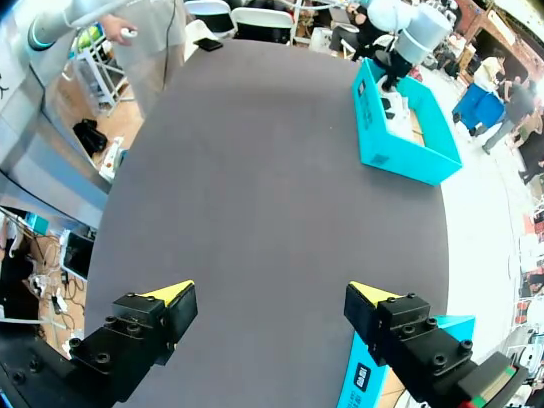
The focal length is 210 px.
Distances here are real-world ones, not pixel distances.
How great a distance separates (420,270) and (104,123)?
7.800 ft

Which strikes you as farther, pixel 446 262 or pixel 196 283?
pixel 446 262

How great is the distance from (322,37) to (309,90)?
6.210 feet

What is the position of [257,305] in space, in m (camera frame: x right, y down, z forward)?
(-0.029, 0.202, 0.385)

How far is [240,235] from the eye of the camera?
43.3 cm

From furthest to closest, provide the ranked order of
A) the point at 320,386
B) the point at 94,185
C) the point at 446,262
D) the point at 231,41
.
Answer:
the point at 231,41 > the point at 94,185 > the point at 446,262 > the point at 320,386

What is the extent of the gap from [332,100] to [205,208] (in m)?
0.52

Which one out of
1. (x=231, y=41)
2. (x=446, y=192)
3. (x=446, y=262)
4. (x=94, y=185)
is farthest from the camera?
(x=231, y=41)

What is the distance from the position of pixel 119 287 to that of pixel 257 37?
5.323 ft

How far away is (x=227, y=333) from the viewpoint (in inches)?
14.06

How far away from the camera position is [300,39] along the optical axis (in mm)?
2029

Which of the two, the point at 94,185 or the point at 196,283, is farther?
the point at 94,185

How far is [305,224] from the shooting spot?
455 millimetres

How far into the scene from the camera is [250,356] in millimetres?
343

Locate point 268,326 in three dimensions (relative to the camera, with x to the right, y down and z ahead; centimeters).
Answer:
(-0.7, 24.4, 37.0)

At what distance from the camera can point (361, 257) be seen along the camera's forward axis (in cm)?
43.9

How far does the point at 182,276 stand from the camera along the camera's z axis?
389 millimetres

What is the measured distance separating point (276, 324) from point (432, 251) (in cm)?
46.9

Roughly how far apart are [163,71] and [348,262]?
1.06 meters

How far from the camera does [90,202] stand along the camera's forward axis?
1.976 ft

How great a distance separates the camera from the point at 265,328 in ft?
1.21

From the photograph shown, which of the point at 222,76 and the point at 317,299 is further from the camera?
the point at 222,76

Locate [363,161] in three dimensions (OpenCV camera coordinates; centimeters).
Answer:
(24.7, -11.6, 52.5)
